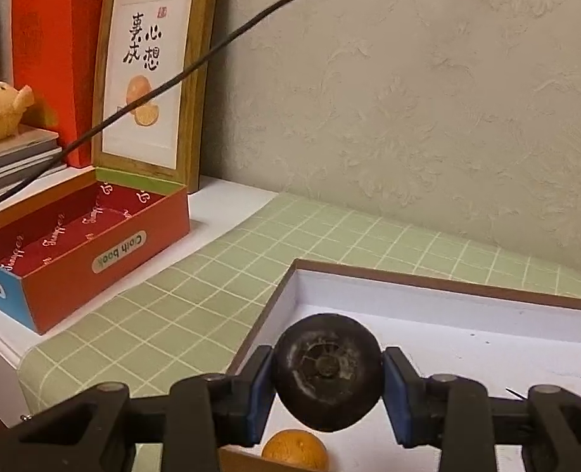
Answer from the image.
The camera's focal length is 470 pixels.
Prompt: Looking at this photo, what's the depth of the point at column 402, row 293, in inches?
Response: about 15.4 inches

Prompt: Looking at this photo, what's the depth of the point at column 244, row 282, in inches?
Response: about 17.9 inches

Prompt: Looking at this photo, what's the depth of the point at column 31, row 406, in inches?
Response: about 13.2 inches

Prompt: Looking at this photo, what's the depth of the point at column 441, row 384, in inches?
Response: about 4.0 inches

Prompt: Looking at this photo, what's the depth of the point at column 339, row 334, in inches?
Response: about 5.6 inches

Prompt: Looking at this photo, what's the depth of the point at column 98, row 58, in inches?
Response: about 28.6 inches

